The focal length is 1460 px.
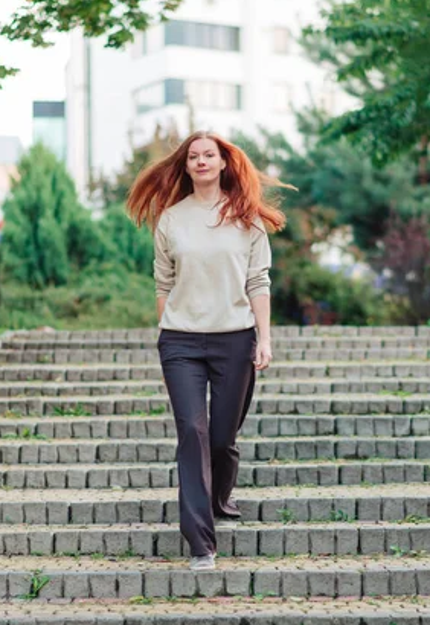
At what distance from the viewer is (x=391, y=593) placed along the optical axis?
272 inches

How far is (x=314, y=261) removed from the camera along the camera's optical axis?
31682mm

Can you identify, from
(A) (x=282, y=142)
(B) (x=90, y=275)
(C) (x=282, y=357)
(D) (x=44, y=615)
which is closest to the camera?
(D) (x=44, y=615)

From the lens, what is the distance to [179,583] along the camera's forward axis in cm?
690

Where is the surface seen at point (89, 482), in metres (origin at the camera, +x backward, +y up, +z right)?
(-9.27, -1.08, -0.80)

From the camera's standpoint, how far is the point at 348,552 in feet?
25.0

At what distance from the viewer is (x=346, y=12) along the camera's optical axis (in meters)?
22.8

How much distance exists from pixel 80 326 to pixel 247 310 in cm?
1252

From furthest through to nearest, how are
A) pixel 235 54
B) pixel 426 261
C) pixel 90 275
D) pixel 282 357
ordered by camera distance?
pixel 235 54 > pixel 426 261 > pixel 90 275 > pixel 282 357

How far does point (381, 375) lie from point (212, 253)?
5.61m

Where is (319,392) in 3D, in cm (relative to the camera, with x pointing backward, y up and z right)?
(-1189, -65, 85)

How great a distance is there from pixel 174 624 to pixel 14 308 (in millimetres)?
14569

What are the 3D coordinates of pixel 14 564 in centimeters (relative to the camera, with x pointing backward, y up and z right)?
(-740, -128, -102)

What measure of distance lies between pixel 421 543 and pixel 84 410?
4344mm

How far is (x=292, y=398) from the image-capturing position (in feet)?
37.0

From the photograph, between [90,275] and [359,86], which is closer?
[90,275]

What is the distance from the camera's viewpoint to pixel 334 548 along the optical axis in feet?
24.9

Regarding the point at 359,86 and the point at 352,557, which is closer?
the point at 352,557

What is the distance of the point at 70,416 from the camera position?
11.2 m

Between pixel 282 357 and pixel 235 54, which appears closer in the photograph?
pixel 282 357

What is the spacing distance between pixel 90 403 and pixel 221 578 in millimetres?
4680

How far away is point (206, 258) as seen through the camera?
7.11 meters

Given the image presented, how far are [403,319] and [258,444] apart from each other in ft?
63.9
